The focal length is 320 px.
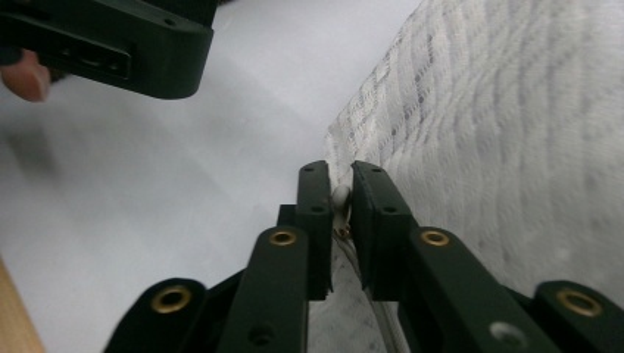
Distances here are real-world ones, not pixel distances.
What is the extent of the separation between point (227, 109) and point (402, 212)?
0.122 m

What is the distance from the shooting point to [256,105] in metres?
0.169

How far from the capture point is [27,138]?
0.159 meters

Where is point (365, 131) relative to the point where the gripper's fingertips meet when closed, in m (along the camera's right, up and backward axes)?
(0.013, 0.025, -0.018)

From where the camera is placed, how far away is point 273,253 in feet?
0.210

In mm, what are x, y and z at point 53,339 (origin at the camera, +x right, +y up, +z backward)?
(-89, -56, -110)

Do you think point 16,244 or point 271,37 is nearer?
point 16,244

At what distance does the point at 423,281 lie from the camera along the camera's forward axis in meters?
0.061

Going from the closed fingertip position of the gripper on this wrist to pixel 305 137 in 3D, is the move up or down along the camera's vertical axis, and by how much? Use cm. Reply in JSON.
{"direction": "up", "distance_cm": 2.5}

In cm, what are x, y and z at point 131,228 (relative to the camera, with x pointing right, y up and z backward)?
(-7.4, -2.2, -13.2)

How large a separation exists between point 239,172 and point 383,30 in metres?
0.137

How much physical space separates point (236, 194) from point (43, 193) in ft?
0.285

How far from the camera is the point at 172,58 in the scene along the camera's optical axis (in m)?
0.083

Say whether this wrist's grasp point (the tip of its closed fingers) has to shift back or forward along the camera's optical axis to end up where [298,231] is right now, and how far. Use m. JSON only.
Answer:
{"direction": "back", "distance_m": 0.041}

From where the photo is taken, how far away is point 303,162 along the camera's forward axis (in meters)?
0.145

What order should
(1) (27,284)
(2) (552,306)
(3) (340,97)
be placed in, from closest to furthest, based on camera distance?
(2) (552,306), (1) (27,284), (3) (340,97)

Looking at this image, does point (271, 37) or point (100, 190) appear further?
point (271, 37)

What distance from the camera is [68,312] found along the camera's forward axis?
0.114m

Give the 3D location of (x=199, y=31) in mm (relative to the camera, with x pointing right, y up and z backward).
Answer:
(-30, 38, -84)

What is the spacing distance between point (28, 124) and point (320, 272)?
17.9cm

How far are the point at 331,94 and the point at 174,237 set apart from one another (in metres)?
0.105

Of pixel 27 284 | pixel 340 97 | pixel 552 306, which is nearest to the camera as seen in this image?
pixel 552 306

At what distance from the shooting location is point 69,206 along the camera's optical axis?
0.138 m

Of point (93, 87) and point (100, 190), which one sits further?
point (93, 87)

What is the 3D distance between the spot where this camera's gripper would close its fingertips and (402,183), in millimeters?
31

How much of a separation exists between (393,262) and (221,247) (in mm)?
75

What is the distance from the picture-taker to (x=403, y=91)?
0.121 m
